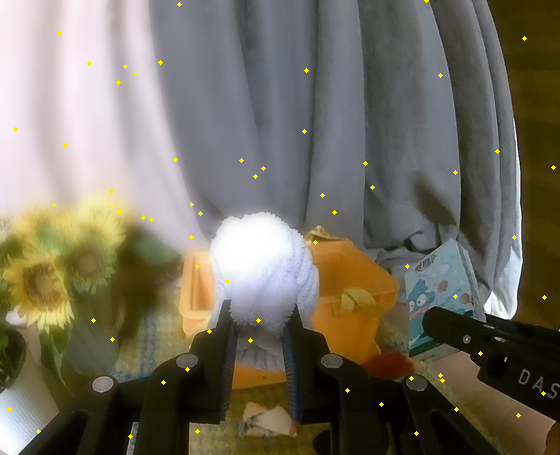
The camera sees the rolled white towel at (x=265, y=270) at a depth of 11.1 centimeters.
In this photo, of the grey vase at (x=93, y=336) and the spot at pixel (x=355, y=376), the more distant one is the grey vase at (x=93, y=336).
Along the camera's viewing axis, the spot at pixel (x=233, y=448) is 25.1 centimeters out.
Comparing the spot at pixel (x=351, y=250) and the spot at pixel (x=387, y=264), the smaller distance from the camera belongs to the spot at pixel (x=351, y=250).
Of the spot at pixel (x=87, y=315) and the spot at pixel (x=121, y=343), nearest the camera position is the spot at pixel (x=87, y=315).
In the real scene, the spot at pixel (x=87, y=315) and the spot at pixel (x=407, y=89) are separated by 61.8 centimeters, point to point.
